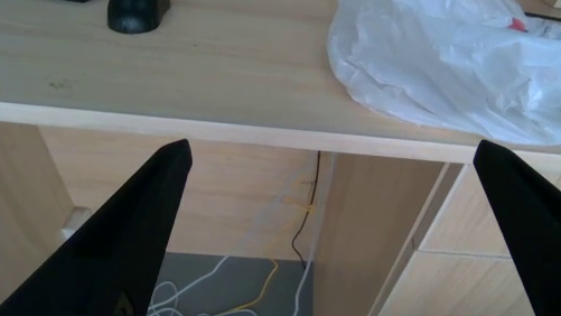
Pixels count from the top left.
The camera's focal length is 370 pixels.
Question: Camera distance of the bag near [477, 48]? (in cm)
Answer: 23.2 cm

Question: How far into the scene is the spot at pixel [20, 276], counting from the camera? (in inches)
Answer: 35.8 in

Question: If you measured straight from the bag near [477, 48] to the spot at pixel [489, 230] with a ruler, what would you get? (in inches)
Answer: 8.5 in

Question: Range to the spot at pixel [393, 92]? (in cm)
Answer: 31.8 cm

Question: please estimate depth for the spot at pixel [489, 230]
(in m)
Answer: 0.364 m

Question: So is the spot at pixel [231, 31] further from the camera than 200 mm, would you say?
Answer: yes

